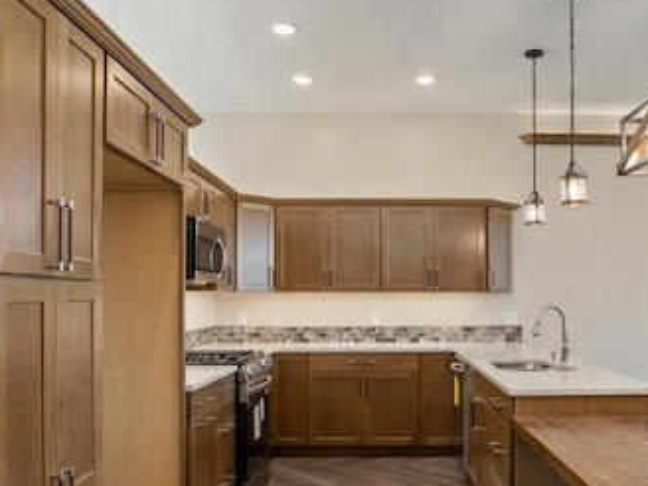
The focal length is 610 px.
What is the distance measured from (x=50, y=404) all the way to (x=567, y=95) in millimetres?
4588

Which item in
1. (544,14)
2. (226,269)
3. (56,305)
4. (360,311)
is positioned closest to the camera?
(56,305)

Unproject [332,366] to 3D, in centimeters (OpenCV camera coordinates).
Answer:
(9, 103, 504)

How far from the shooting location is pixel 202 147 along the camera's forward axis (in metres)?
5.96

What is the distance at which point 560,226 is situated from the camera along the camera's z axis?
18.0 feet

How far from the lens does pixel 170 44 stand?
4403 mm

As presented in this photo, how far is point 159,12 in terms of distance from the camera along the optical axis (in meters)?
3.92

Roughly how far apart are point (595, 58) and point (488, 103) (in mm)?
1222

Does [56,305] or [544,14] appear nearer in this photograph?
[56,305]

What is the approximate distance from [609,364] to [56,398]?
4.93 meters

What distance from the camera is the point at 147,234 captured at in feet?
9.95

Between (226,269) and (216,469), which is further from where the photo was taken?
(226,269)

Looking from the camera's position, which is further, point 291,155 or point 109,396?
point 291,155

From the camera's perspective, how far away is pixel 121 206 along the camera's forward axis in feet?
10.1

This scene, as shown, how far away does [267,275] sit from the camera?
5461mm

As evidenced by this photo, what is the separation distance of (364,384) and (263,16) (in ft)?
9.27

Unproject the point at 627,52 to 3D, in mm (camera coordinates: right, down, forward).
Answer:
(2113, -1326, 4099)

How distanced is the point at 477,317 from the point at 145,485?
11.4 ft

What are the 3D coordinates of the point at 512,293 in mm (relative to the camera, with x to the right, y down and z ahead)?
(1773, 472, 5502)

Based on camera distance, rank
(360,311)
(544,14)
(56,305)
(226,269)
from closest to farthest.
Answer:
(56,305) < (544,14) < (226,269) < (360,311)

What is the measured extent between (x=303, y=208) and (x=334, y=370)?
1461 millimetres

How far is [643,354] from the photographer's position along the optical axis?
5.29 m

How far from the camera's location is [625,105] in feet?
17.2
